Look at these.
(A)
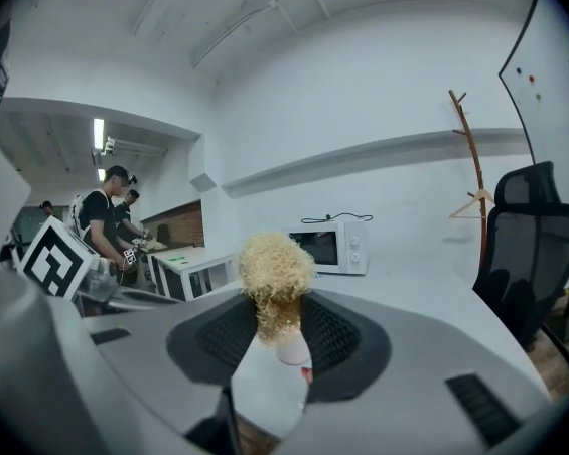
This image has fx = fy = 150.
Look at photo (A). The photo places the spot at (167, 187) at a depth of 249 cm.
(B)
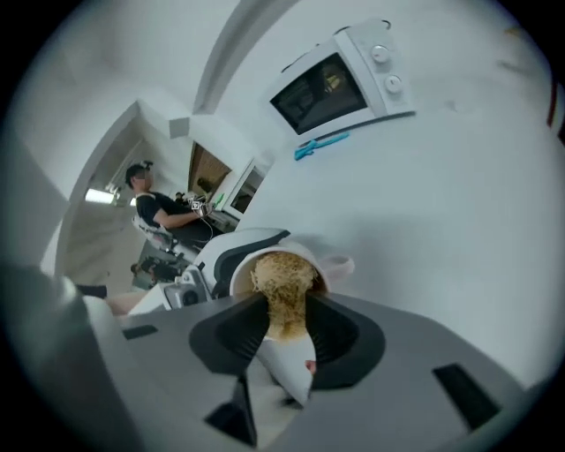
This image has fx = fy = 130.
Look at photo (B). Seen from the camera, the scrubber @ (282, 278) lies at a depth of 10 cm.
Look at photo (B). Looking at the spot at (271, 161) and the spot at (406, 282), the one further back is the spot at (271, 161).
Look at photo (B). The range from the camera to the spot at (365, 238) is 19 cm.
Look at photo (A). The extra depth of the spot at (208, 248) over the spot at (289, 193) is 37 cm.
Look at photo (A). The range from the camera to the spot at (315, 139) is 99 cm.
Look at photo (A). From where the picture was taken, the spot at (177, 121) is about 116 cm away.
